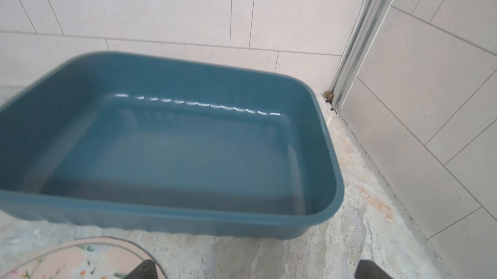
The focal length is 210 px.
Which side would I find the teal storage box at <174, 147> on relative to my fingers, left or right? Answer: Should be left.
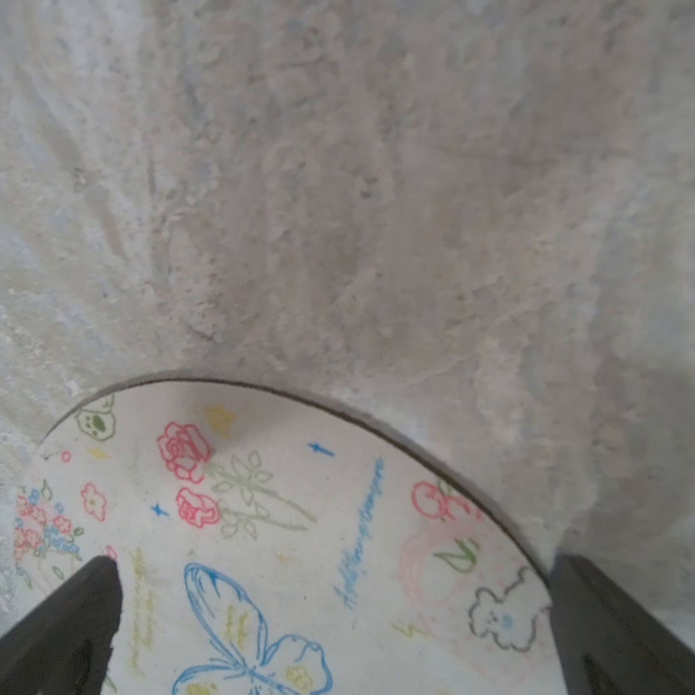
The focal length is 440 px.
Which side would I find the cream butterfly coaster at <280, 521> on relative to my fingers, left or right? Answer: Should be left.
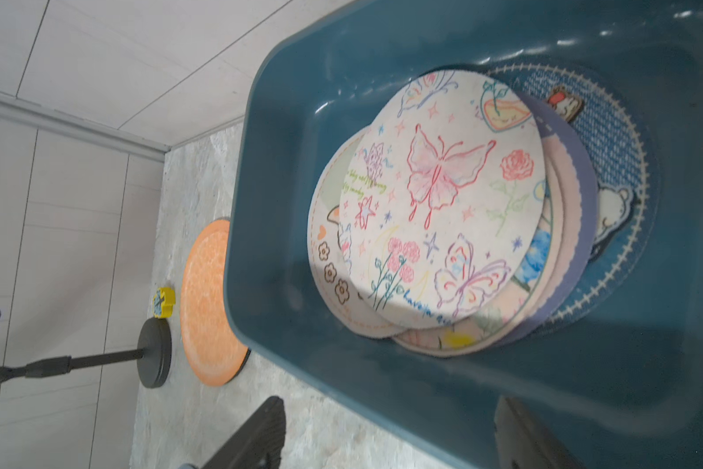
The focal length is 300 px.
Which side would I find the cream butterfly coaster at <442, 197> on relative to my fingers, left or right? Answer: Should be right.
